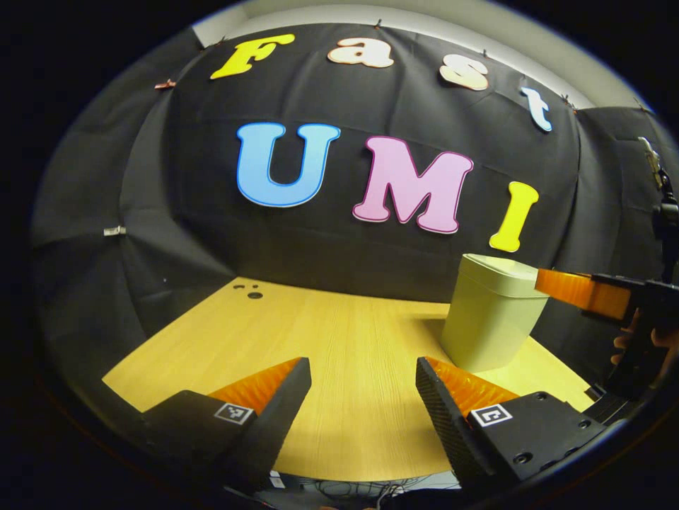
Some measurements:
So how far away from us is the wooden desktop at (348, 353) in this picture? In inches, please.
About 19.2 inches
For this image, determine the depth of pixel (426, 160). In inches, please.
About 25.1 inches
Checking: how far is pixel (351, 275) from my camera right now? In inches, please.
About 31.9 inches
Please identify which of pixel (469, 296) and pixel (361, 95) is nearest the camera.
Pixel (469, 296)
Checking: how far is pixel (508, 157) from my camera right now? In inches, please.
About 21.9 inches
